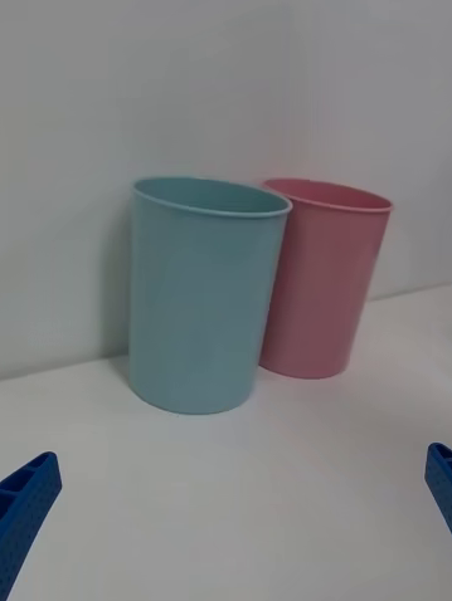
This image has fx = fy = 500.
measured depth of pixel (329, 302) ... 57.6 centimetres
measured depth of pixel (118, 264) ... 57.8 centimetres
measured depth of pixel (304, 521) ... 39.1 centimetres
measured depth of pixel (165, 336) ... 49.0 centimetres
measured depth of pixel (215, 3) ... 53.0 centimetres
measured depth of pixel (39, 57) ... 46.2 centimetres
